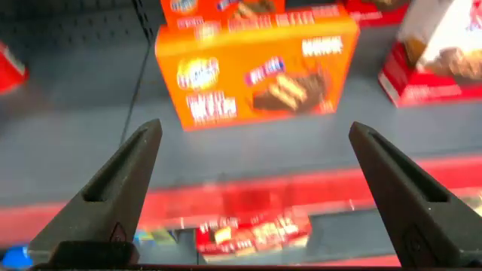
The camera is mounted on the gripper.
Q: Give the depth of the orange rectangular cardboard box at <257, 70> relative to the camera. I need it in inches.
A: 9.7 inches
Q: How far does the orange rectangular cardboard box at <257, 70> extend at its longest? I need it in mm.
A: 188 millimetres
